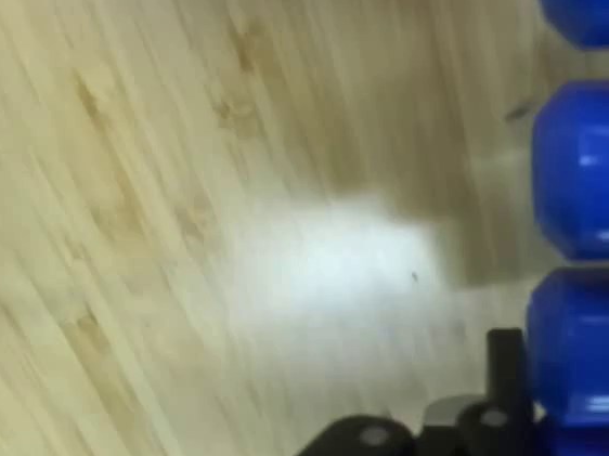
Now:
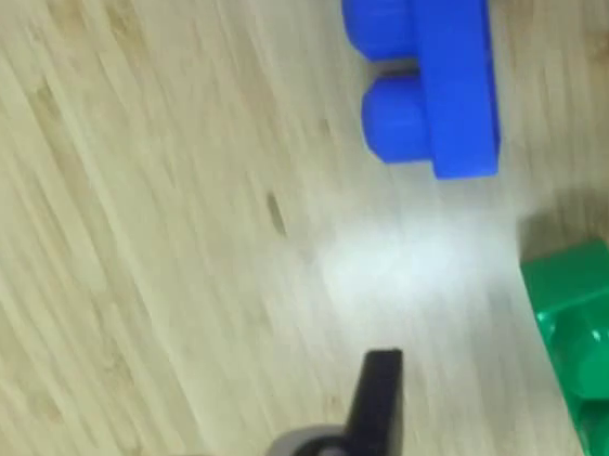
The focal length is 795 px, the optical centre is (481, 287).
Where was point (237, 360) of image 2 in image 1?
out of view
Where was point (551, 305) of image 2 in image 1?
out of view
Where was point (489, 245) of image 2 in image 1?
out of view
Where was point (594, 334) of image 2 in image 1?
out of view
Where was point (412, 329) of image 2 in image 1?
out of view
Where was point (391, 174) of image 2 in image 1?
hidden
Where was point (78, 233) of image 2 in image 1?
out of view
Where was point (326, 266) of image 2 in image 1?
out of view
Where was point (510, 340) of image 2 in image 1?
out of view
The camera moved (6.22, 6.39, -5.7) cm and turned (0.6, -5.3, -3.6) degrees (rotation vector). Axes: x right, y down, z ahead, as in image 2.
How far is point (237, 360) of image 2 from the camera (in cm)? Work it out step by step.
Same point in image 1: out of view, so can't triangulate
Estimated depth ≈ 29.0 cm
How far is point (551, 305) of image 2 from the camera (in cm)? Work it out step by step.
Same point in image 1: out of view, so can't triangulate
Estimated depth ≈ 24.7 cm
